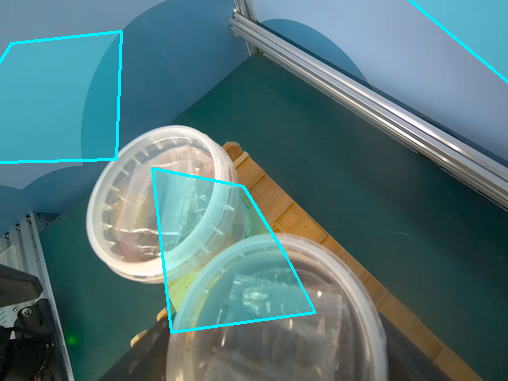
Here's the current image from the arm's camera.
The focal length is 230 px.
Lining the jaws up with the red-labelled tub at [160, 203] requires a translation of 1.9 in to the left and 1.5 in up.
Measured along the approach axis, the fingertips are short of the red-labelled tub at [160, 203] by 1.2 in.
